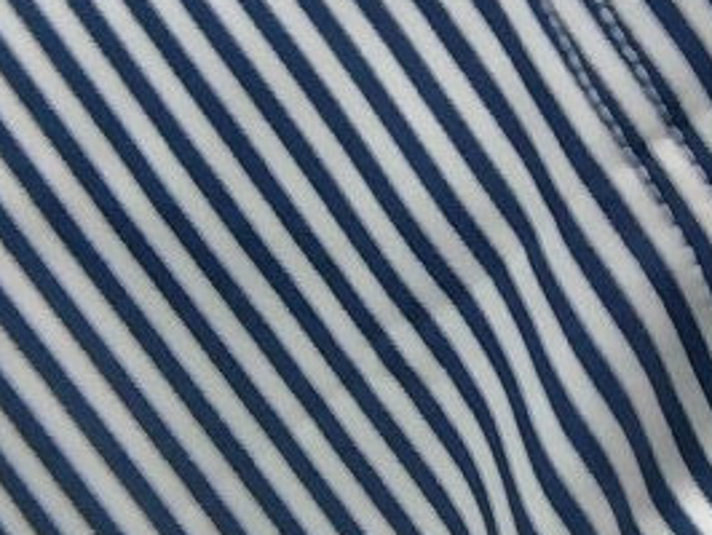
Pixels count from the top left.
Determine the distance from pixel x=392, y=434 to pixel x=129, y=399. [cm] 3.6 centimetres
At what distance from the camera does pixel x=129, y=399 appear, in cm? 17.2 centimetres
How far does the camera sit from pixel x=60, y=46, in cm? 17.9 centimetres
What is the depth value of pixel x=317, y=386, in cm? 16.9 centimetres
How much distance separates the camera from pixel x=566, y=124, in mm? 164 millimetres
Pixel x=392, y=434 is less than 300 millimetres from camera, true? yes
